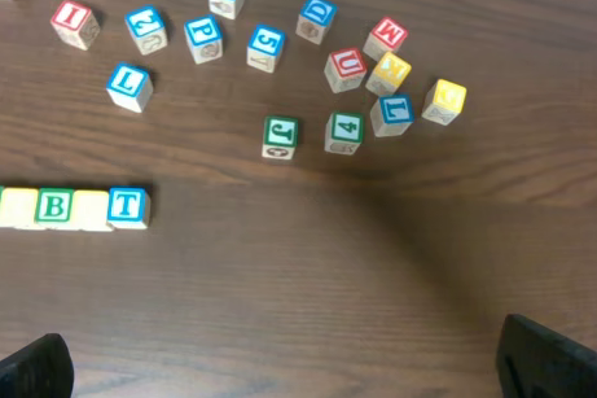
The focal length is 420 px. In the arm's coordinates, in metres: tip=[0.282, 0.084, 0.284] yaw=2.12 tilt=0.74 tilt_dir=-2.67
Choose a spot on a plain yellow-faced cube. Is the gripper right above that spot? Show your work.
Plain yellow-faced cube: at (17, 208)
Going straight down, the gripper lands at: (248, 347)
Gap right in the picture ~ -0.202 m
Gap up in the picture ~ 0.112 m
Picture right, in the arm's axes = (cos(yaw), sin(yaw)) = (cos(2.12), sin(2.12)) = (-0.522, 0.853)
Picture up, in the arm's axes = (-sin(yaw), cos(yaw)) = (-0.853, -0.522)
Move = gap right * picture right + gap up * picture up = -0.202 * (-0.522, 0.853) + 0.112 * (-0.853, -0.522) = (0.010, -0.231) m
Goal = tip + move = (0.282, 0.084) + (0.010, -0.231) = (0.292, -0.147) m
Distance to move = sqrt(0.010**2 + (-0.231)**2) = 0.231 m
Lined up (within 0.02 m)? 0.231 >= 0.02, so no
